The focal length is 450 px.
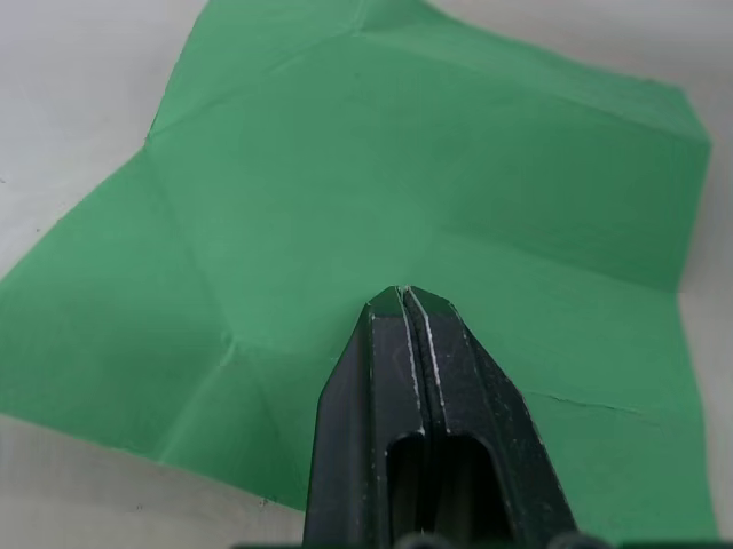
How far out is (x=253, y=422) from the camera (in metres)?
0.087

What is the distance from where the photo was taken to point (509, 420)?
62mm

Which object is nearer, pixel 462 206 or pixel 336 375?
pixel 336 375

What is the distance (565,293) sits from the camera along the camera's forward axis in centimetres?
11.3

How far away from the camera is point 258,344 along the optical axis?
0.093 meters

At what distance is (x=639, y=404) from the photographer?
0.331 feet

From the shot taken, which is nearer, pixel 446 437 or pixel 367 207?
pixel 446 437

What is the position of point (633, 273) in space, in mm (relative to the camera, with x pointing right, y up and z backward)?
(71, 0, -119)

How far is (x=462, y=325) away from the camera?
0.075 meters

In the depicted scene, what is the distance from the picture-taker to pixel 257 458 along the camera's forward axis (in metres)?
0.084

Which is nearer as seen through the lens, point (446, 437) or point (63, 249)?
point (446, 437)

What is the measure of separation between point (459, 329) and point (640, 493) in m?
0.058

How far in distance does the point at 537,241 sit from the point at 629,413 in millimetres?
46

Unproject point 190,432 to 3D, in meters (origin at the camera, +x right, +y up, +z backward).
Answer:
(-0.034, -0.031, -0.086)

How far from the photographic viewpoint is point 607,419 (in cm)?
9.8

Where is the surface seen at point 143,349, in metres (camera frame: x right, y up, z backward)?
(-0.045, -0.015, -0.090)

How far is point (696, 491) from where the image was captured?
9.4cm

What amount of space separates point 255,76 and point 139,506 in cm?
10.7

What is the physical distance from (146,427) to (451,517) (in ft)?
0.195

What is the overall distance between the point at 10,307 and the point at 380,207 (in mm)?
83

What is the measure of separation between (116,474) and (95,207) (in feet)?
0.198
